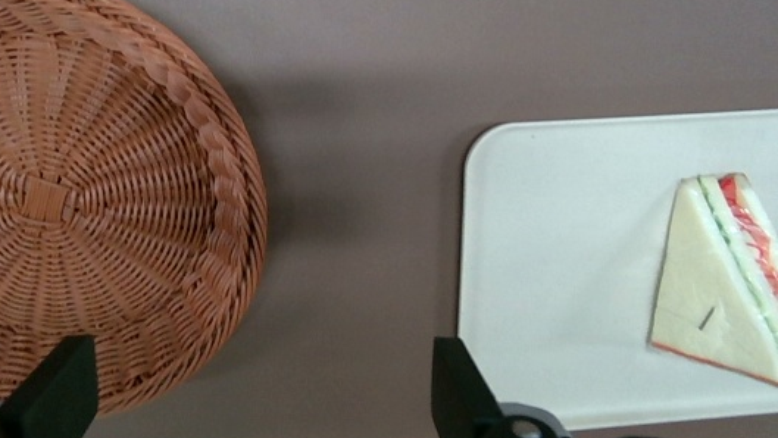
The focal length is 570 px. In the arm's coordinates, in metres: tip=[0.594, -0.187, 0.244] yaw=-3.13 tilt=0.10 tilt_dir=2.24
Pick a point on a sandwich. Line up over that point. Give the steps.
Sandwich: at (716, 307)
Going straight down, the gripper lands at: (269, 151)
Gap right in the picture ≈ 0.308 m
Gap up in the picture ≈ -0.108 m
Picture right, in the arm's axes = (cos(yaw), sin(yaw)) = (cos(-3.13), sin(-3.13)) = (-1.000, -0.012)
Picture up, in the arm's axes = (-sin(yaw), cos(yaw)) = (0.012, -1.000)
Move = gap right · picture right + gap up · picture up = 0.308 · (-1.000, -0.012) + (-0.108) · (0.012, -1.000) = (-0.309, 0.104) m
Target = tip + move = (0.594, -0.187) + (-0.309, 0.104) = (0.285, -0.083) m
Length of the move = √((-0.309)² + 0.104²) = 0.326 m
Already lined up (within 0.02 m)? 0.326 ≥ 0.02, so no
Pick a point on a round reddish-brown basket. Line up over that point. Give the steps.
Round reddish-brown basket: at (50, 177)
Going straight down, the gripper lands at: (269, 151)
Gap right in the picture ≈ -0.146 m
Gap up in the picture ≈ -0.011 m
Picture right, in the arm's axes = (cos(yaw), sin(yaw)) = (cos(-3.13), sin(-3.13)) = (-1.000, -0.012)
Picture up, in the arm's axes = (-sin(yaw), cos(yaw)) = (0.012, -1.000)
Move = gap right · picture right + gap up · picture up = -0.146 · (-1.000, -0.012) + (-0.011) · (0.012, -1.000) = (0.146, 0.013) m
Target = tip + move = (0.594, -0.187) + (0.146, 0.013) = (0.740, -0.174) m
Length of the move = √(0.146² + 0.013²) = 0.147 m
Already lined up (within 0.02 m)? 0.147 ≥ 0.02, so no
